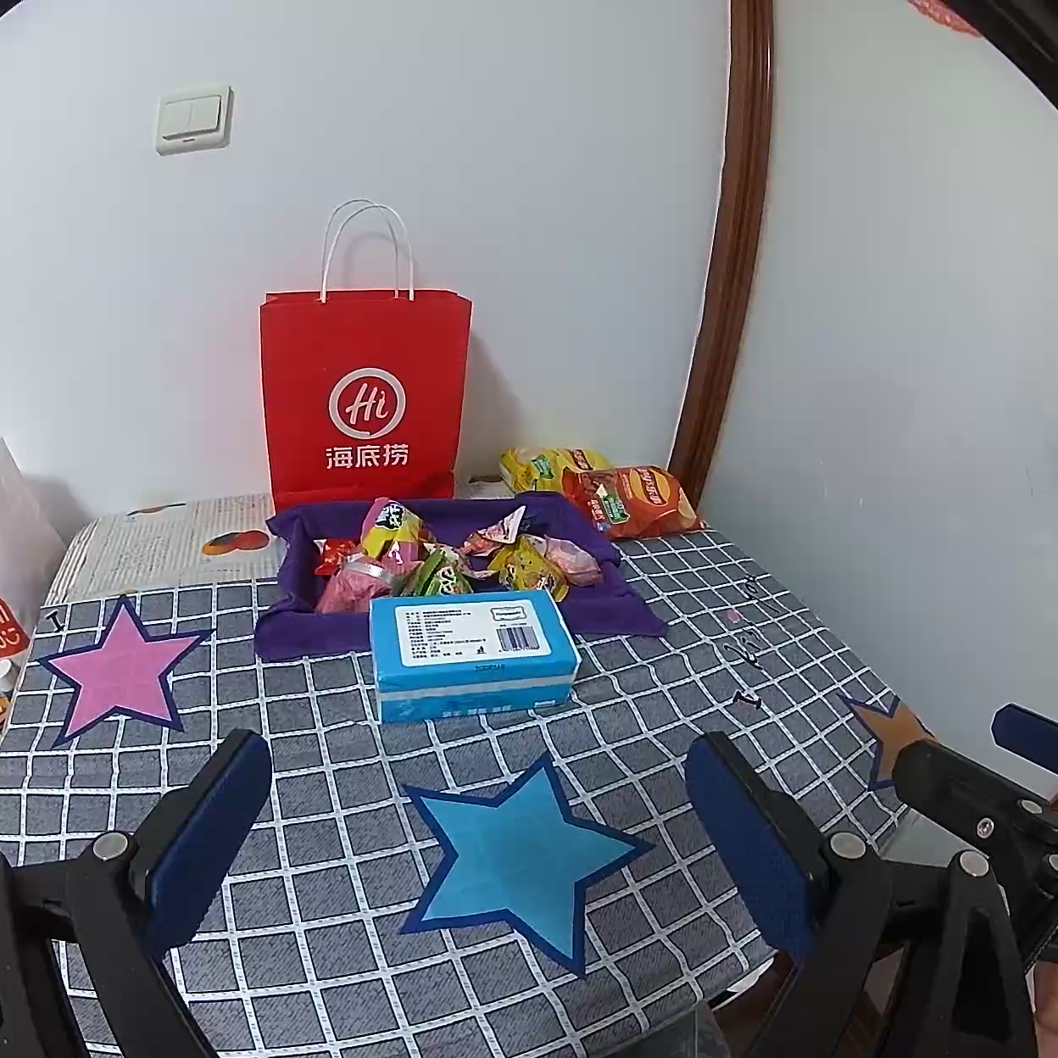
Suppose the pink star at (117,675) is to be moved into the white barcode label at (437,633)'s column of the photo. Is the needed shift toward the right? Yes.
Which image half, right or left, should the arm drop a lid in so it is on the other side from the part of the purple cloth-lined tray at (292,629)? Right.
Which thirds line would the purple cloth-lined tray at (292,629) have to cross the centre of the frame to reach: right or left? Right.
If I push the pink star at (117,675) from its left side, will it move toward the centre or away from the centre of the photo? Toward the centre.
